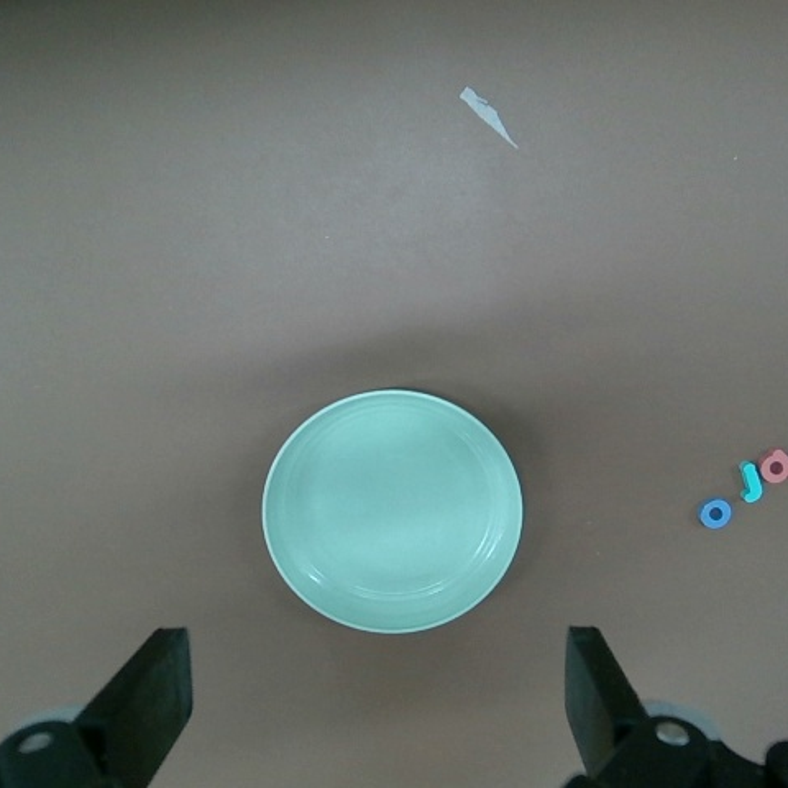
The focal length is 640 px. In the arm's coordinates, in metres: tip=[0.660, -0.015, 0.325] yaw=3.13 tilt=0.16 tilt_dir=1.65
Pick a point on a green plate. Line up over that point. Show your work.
Green plate: at (391, 501)
Spot straight below the gripper: (400, 376)
Offset right in the image ≈ -0.010 m
Offset up in the image ≈ -0.099 m
Image right, in the arm's axes = (cos(yaw), sin(yaw)) = (cos(3.13), sin(3.13)) = (-1.000, 0.012)
Image up, in the arm's axes = (-sin(yaw), cos(yaw)) = (-0.012, -1.000)
Move = offset right × image right + offset up × image up = -0.010 × (-1.000, 0.012) + (-0.099) × (-0.012, -1.000) = (0.011, 0.099) m
New position = tip + move = (0.660, -0.015) + (0.011, 0.099) = (0.671, 0.084) m
Length of the move = √(0.011² + 0.099²) = 0.100 m
Already lined up (within 0.02 m)? 0.100 ≥ 0.02, so no
